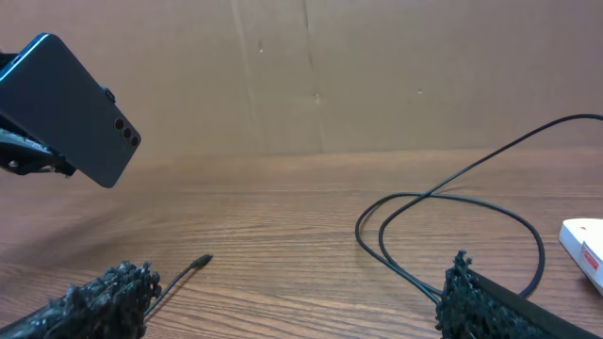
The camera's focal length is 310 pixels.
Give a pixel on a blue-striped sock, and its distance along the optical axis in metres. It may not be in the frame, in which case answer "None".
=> None
